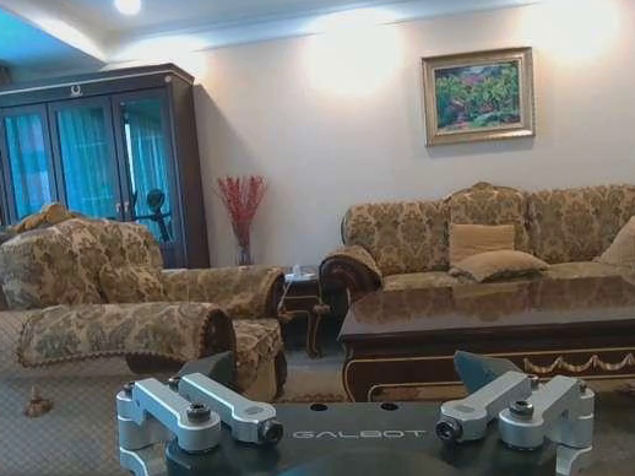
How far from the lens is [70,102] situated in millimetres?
3732

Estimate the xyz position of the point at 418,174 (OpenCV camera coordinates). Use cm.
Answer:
(79.3, -49.3, 378.8)

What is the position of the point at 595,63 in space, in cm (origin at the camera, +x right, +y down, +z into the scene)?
(204.6, -128.7, 355.8)

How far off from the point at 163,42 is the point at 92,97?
30.74 inches

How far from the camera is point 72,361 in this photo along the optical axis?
153.2cm

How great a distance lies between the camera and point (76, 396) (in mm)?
1698

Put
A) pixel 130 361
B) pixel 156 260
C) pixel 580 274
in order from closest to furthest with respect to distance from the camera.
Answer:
pixel 130 361 < pixel 156 260 < pixel 580 274

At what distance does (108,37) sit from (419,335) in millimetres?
3785

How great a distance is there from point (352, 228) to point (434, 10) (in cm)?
177.9

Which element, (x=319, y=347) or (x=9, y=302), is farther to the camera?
(x=319, y=347)

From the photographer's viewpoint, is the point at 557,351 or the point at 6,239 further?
the point at 6,239

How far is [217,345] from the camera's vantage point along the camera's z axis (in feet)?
5.40

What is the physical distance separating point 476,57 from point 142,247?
2.79m

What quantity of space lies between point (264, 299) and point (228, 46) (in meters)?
2.48

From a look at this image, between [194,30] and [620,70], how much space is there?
3.29 m

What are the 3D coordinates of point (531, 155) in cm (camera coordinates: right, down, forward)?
(162.3, -62.7, 365.8)

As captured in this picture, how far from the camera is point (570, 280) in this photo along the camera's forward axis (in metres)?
2.32

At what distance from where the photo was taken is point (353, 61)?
12.520 ft

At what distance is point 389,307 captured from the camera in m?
2.08

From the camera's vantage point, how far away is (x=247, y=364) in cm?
185.3

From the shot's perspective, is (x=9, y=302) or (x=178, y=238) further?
(x=178, y=238)

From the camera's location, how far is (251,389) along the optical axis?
203.9 cm

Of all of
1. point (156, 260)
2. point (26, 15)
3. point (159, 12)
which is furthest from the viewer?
point (159, 12)
